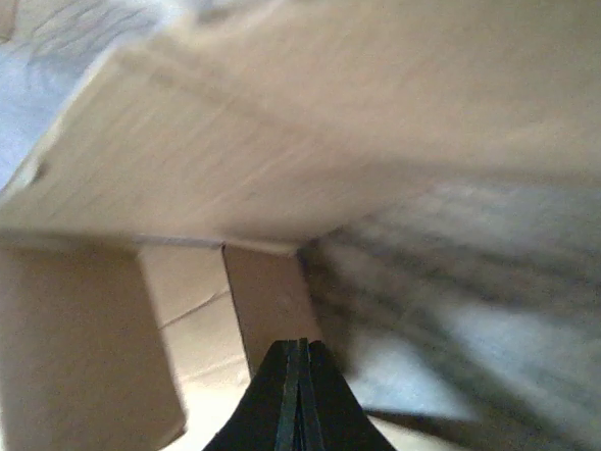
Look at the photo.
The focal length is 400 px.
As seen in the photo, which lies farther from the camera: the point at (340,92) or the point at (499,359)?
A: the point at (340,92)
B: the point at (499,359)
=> B
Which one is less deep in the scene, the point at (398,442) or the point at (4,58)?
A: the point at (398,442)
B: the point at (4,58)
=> A
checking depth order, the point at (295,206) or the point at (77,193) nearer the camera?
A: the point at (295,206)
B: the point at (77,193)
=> B
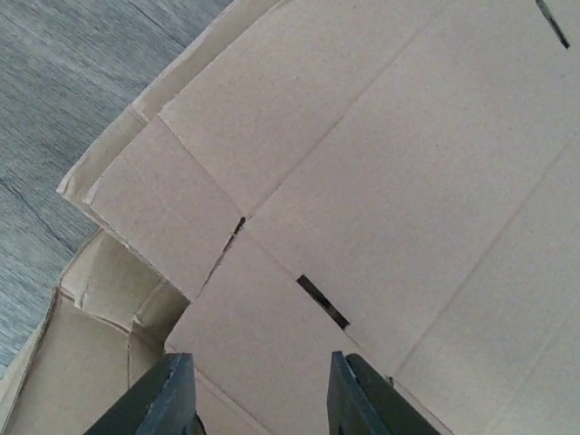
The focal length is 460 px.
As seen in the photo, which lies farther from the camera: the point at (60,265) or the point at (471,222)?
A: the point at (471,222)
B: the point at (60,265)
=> A
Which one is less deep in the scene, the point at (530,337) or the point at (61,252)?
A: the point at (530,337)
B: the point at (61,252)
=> B
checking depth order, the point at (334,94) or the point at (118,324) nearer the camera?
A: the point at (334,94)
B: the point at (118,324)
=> B
